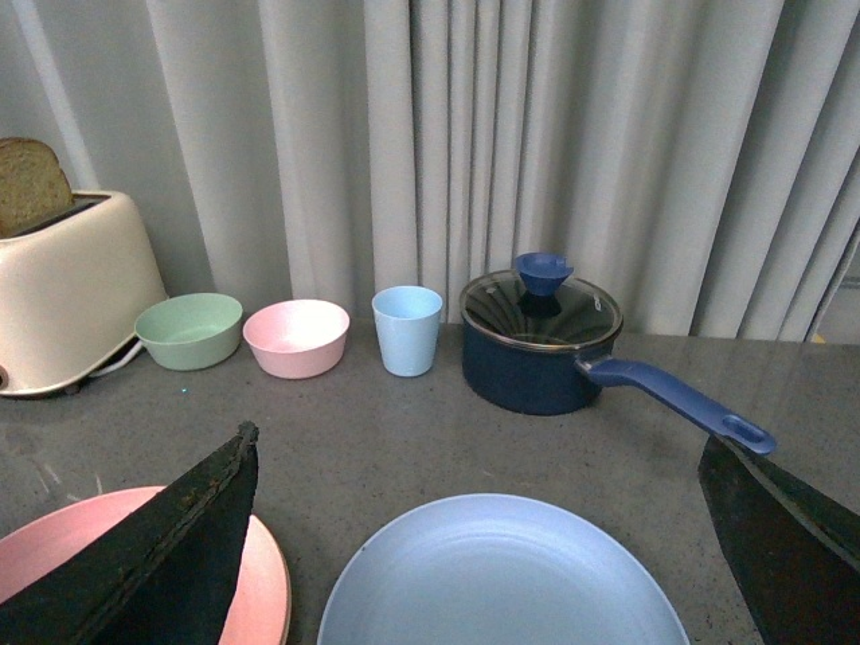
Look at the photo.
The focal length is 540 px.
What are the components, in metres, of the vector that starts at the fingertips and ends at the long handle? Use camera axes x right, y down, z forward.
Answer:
0.150, 0.017, 0.375
